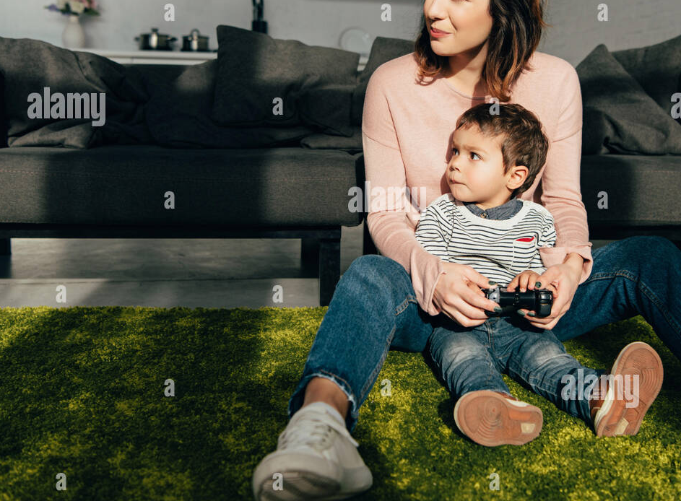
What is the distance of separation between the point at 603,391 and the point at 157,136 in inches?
68.3

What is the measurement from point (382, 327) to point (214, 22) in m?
4.84

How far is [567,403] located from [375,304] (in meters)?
0.34

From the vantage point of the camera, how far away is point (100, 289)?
209 cm

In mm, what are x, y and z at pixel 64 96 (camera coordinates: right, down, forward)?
(-892, -501, 2293)

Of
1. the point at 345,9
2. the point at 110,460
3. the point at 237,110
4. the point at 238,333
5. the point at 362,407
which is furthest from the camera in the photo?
the point at 345,9

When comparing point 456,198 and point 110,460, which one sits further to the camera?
point 456,198

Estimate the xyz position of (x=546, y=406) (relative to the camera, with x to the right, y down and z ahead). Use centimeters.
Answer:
(34, 26, 113)

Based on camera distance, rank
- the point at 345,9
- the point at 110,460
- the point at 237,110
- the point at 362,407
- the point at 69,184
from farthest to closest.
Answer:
1. the point at 345,9
2. the point at 237,110
3. the point at 69,184
4. the point at 362,407
5. the point at 110,460

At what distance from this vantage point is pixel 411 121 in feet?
4.33

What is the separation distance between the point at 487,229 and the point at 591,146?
104 centimetres

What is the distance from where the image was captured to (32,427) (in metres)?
1.09

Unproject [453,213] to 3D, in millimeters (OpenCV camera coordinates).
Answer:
(201, -66, 1209)

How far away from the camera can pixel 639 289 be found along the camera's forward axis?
1.11m

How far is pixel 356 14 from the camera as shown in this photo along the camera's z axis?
216 inches

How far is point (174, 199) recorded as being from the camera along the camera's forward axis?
6.08 ft

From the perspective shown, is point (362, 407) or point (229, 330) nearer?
point (362, 407)

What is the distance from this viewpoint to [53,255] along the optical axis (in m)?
2.65

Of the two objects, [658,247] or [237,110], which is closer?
[658,247]

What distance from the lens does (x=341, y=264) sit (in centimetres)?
249

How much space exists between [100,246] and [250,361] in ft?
5.59

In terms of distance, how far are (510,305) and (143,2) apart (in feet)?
16.3

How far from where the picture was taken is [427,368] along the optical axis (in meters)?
1.34
